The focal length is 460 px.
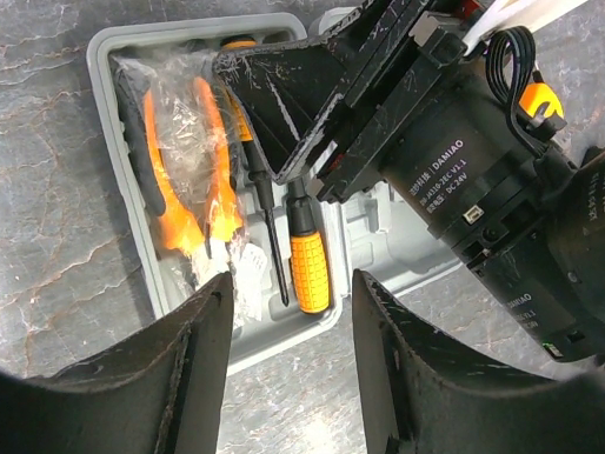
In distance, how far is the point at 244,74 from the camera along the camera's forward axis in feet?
0.725

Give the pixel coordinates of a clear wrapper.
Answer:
[186, 177]

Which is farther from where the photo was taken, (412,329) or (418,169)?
(418,169)

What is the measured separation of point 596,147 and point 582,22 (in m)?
0.132

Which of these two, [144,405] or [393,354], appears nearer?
[144,405]

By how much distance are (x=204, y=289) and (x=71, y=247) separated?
0.483 ft

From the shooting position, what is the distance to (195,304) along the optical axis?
0.375 ft

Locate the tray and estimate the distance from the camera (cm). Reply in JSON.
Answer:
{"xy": [115, 82], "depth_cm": 21.8}

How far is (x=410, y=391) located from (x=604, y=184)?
0.306ft

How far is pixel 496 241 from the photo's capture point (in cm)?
16.9

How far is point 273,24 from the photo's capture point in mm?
251

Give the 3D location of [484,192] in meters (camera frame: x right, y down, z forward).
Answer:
(0.066, -0.013, 0.167)

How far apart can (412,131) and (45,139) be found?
0.580ft

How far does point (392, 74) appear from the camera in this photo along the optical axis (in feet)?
0.553

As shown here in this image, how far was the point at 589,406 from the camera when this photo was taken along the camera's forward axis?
0.113 feet

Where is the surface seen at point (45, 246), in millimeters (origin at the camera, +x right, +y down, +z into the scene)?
(-133, 10, 235)

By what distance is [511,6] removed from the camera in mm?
147

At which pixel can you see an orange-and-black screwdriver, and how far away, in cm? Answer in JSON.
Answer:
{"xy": [311, 265], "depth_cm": 29.7}

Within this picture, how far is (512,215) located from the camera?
0.543ft

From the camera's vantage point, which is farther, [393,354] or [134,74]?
[134,74]
